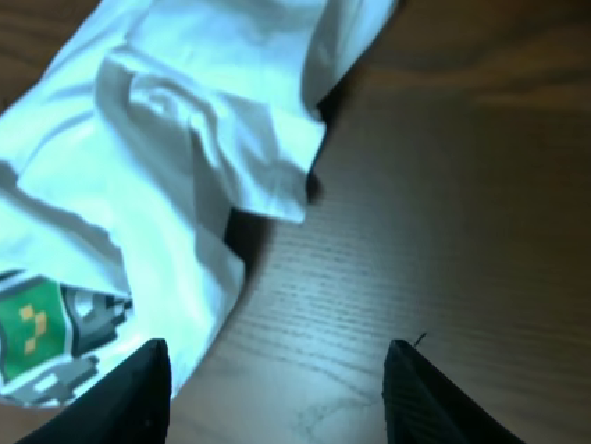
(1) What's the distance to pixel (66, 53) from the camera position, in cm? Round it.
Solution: 27 cm
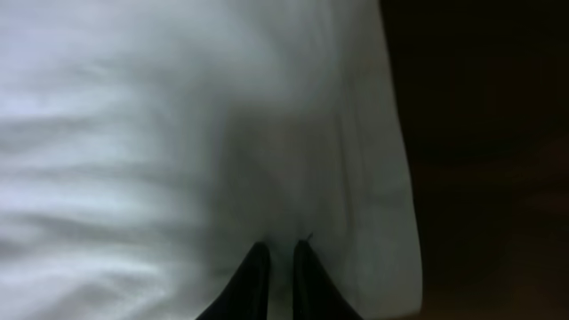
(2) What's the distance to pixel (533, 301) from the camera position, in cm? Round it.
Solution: 10 cm
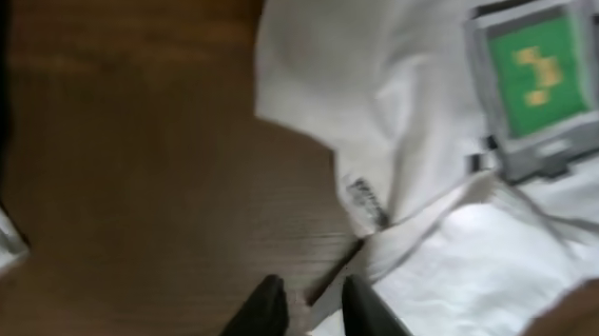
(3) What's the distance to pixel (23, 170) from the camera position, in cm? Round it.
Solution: 23 cm
